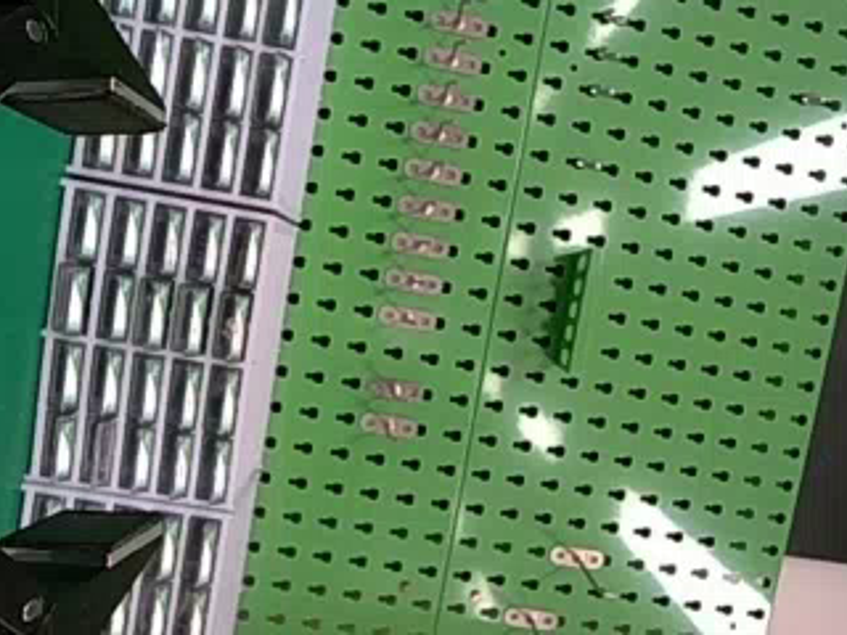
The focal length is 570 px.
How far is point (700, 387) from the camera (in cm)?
81.1
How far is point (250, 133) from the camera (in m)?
0.60
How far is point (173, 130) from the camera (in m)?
0.60
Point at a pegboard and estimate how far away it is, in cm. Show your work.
Position in the image: (543, 493)
Endpoints: (295, 274), (823, 357)
Apparent size = √((823 − 295)² + (357 − 274)²) = 534 px
Physical size ≈ 76.1 cm
Depth = focal length × physical size / apparent size = 570 × 76.1 / 534 = 81.2 cm
